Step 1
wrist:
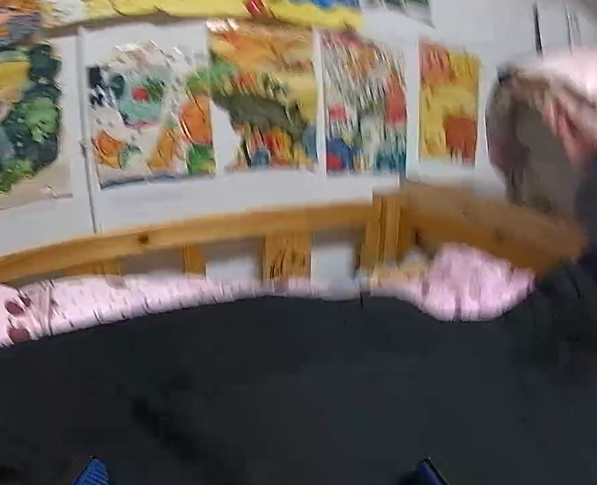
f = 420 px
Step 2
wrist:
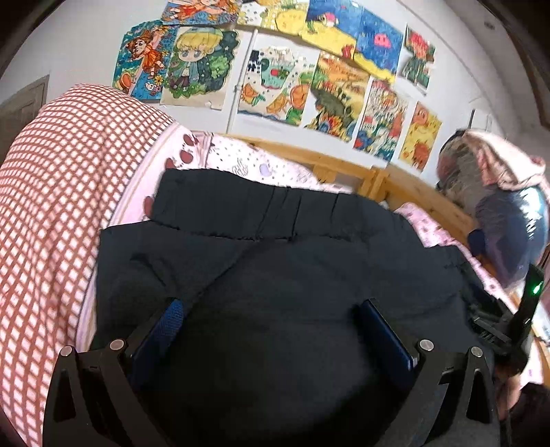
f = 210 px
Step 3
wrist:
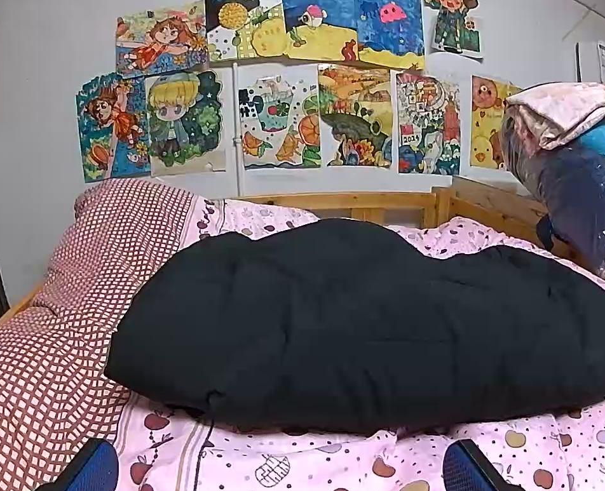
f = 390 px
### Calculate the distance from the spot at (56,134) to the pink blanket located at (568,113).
Roughly 1441 mm

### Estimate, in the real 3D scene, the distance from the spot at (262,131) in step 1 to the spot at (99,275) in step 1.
Roughly 467 mm

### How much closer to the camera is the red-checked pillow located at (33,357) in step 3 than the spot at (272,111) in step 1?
635 mm

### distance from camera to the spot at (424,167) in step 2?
Roughly 939 mm

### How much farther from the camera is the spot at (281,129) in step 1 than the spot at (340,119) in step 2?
175 mm

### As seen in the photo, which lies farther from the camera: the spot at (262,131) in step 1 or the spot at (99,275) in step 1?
The spot at (262,131) in step 1

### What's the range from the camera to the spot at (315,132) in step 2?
Roughly 783 mm

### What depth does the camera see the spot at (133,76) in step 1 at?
Roughly 768 mm

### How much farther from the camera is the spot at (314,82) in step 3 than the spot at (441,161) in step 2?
639 mm

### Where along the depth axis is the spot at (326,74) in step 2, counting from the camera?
Roughly 636 mm

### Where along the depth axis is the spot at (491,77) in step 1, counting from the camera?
Roughly 1141 mm

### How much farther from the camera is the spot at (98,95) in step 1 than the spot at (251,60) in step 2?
174 mm

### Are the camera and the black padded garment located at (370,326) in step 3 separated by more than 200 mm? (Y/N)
Y

